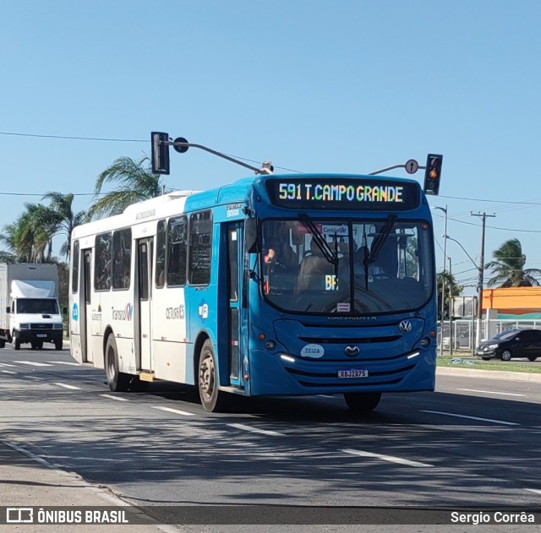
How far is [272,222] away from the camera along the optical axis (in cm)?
1517

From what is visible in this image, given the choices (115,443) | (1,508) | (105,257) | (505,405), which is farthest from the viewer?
(105,257)

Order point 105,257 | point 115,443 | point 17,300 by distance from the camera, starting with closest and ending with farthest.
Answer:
1. point 115,443
2. point 105,257
3. point 17,300

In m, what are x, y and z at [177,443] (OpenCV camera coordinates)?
(-1.08, 2.05, 13.15)

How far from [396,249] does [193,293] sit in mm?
3369

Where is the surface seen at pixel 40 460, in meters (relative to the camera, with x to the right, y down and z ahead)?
(-2.34, 1.98, 11.52)

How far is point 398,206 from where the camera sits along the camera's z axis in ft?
51.4

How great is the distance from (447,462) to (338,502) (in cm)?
256

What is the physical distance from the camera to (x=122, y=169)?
5175cm

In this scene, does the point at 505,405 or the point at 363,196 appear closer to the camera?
the point at 363,196

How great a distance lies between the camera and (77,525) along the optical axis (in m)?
7.81

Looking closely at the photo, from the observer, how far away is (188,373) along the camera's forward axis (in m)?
17.3

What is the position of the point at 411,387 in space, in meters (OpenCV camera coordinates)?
(1.92, 1.65, 15.41)

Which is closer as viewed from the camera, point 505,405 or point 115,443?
point 115,443

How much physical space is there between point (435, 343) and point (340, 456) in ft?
13.5

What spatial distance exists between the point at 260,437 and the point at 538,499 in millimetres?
5171

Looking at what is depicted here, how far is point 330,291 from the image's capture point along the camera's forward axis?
15.1 metres

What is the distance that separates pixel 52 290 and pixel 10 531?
145ft

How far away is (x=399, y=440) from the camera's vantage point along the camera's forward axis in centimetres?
1318

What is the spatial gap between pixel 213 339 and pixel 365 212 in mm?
2822

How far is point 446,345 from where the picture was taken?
69938 millimetres

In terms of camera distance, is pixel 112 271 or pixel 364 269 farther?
pixel 112 271

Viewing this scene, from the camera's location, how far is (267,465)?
1114 centimetres
